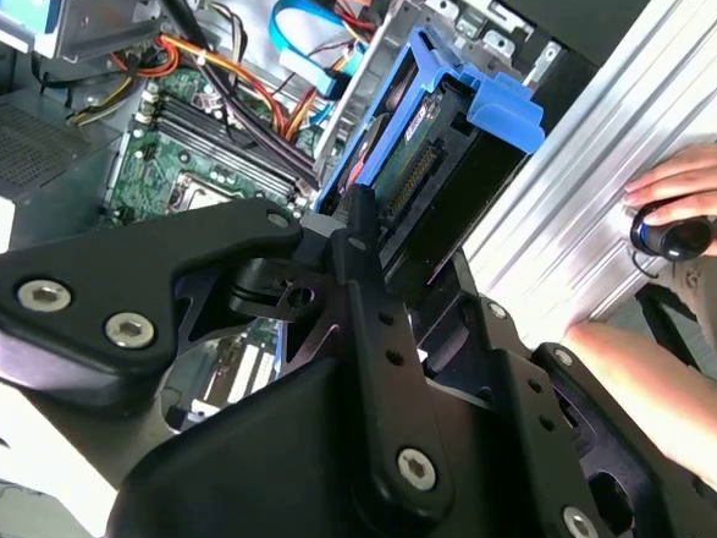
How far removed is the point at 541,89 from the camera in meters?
0.243

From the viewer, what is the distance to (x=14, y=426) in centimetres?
6.7

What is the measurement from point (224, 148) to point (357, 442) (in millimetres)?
397

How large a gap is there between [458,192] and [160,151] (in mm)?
378

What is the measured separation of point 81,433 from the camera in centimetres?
6.4

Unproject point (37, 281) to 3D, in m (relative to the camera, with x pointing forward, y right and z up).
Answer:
(0.068, -0.045, -0.002)

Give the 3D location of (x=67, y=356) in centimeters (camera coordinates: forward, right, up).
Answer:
(6.2, -3.7, -1.1)

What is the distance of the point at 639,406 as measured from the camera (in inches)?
16.92

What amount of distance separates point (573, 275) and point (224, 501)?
0.505 m

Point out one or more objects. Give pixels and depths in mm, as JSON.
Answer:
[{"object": "disk", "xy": [450, 158], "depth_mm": 127}]

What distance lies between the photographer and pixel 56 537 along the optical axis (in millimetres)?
2255

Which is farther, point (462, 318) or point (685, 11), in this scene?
point (685, 11)

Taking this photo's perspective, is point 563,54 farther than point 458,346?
Yes

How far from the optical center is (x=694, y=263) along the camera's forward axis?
674mm

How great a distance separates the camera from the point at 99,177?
0.435 meters

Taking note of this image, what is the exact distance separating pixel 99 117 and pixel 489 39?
35.3cm

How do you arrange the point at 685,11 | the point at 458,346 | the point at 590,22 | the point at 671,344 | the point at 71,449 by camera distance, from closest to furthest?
the point at 71,449 < the point at 458,346 < the point at 590,22 < the point at 685,11 < the point at 671,344

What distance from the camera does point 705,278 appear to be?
0.645m
